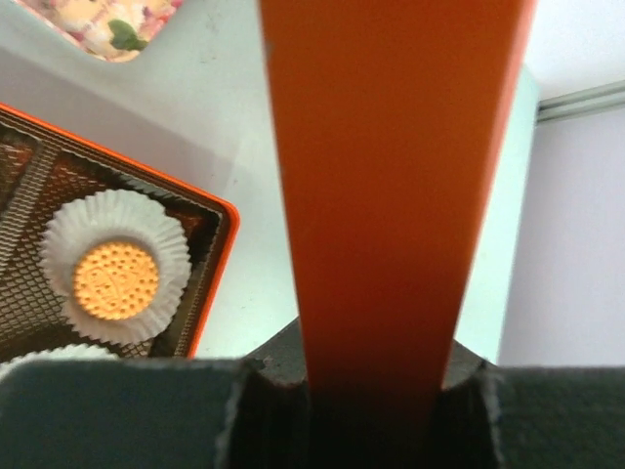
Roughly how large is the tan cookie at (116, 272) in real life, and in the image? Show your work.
True span ≈ 4.9 cm
Edge pixels: (116, 241), (116, 319)
Span in the image = 319 − 241 = 78 px
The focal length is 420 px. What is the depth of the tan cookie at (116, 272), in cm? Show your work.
Distance = focal length × true span ÷ span in the image = 420 × 4.9 ÷ 78 = 26.4 cm
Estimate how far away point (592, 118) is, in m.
0.680
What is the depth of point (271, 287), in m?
0.357
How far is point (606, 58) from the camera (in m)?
0.605
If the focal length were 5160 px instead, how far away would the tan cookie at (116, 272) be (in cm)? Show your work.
Distance = focal length × true span ÷ span in the image = 5160 × 4.9 ÷ 78 = 324.2 cm
